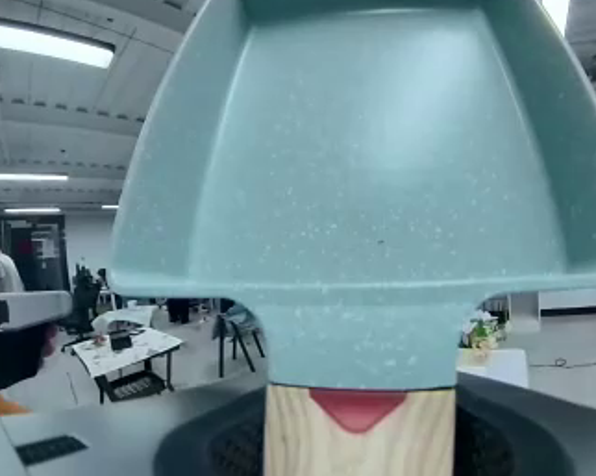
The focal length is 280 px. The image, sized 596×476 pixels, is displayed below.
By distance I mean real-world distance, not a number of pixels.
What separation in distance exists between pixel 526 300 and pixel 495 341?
2695 millimetres

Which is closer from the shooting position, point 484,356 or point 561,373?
point 484,356

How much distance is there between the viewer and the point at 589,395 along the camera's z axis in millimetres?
1072

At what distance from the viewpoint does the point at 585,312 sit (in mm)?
2099

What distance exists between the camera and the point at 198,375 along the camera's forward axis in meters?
2.979

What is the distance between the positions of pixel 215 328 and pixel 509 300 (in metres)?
3.144

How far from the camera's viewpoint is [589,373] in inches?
49.64

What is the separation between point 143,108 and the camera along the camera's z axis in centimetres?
307.9

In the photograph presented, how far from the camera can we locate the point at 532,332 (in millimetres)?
2201

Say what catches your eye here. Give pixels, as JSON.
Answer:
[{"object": "pan", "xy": [374, 173]}]

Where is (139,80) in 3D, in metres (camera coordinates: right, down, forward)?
(-1.634, -1.512, 2.524)

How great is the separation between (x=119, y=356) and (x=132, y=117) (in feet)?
9.299

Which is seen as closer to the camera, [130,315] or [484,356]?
[484,356]

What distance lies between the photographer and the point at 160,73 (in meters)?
2.459

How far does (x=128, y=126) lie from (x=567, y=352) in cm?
534.1

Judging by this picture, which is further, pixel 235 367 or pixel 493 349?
pixel 235 367

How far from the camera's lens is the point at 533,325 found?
7.285 ft

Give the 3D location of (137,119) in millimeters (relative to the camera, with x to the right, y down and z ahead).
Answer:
(-2071, -1447, 3331)
